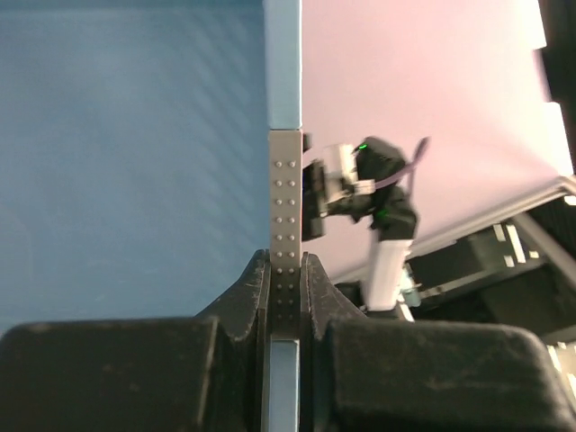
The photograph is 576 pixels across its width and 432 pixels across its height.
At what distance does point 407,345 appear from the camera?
0.033 metres

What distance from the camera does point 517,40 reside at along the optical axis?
2.375ft

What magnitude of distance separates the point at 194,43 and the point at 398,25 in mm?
689

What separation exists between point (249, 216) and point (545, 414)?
0.154 m

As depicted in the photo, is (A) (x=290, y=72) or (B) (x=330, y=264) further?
(B) (x=330, y=264)

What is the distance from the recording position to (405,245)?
57.2 cm

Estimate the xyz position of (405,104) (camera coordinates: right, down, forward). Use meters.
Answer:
(0.262, -0.252, 0.785)

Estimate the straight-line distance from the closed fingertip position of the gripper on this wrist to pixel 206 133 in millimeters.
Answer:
72

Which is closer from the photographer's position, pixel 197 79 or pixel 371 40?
pixel 197 79

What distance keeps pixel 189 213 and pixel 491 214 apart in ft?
2.972

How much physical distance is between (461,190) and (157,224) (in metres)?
0.861

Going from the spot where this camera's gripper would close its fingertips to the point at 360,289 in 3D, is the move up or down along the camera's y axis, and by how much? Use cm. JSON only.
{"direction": "down", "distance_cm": 12.6}

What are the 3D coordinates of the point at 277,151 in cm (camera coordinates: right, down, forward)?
(-0.3, -2.0, 10.6)

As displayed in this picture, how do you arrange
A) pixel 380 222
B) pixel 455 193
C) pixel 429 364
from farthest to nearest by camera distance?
1. pixel 455 193
2. pixel 380 222
3. pixel 429 364

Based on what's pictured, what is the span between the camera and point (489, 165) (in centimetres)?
84.7

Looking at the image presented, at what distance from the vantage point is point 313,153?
32.29 inches

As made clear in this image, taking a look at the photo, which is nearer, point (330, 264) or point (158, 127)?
point (158, 127)

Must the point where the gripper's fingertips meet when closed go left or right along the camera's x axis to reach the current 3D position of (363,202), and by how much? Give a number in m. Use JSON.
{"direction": "right", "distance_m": 0.111}

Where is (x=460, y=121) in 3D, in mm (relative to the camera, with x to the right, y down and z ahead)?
(393, -221, 800)

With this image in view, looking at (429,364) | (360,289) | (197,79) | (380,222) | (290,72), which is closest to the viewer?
(429,364)

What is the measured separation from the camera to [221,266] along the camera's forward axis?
18.4cm

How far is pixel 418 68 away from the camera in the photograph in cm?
74.9

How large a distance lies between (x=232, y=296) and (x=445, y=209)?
0.912 meters

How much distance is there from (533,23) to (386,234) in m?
0.567

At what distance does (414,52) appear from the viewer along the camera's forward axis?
734 millimetres

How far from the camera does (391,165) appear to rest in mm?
493

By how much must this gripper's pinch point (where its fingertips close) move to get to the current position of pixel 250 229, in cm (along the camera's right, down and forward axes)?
(-1.7, -1.1, 2.8)
